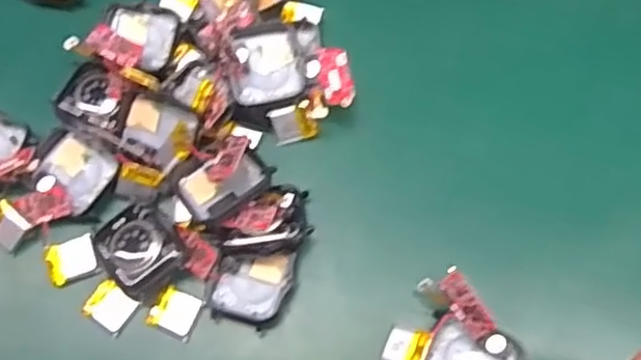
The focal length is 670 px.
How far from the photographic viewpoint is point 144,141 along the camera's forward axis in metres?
0.344

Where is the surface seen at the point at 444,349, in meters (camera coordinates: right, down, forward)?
(0.059, 0.080, 0.317)

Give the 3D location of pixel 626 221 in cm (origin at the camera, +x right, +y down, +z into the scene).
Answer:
(35.9, 4.9, 77.8)

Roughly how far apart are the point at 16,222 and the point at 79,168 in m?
0.040

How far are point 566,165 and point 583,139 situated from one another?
0.036 m

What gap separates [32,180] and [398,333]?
0.196m

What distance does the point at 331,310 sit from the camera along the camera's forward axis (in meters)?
0.331

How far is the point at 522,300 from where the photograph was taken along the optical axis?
818 mm

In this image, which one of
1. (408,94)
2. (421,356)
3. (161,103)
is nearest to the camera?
(421,356)

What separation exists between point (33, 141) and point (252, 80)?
116mm

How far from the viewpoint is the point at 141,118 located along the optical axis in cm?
34.6

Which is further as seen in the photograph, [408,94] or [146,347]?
[408,94]

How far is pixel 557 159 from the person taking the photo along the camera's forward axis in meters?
0.795

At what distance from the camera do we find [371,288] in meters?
0.334

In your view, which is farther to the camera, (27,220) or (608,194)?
(608,194)

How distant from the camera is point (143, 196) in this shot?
13.28 inches

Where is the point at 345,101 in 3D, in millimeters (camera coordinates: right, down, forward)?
(13, -40, 337)

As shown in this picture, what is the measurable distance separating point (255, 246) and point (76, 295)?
9.0 centimetres

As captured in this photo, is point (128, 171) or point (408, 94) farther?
point (408, 94)

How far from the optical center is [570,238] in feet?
2.626

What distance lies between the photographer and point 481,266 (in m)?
0.829

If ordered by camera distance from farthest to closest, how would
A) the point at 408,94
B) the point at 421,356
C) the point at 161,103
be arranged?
the point at 408,94, the point at 161,103, the point at 421,356

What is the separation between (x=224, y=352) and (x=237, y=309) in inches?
0.90
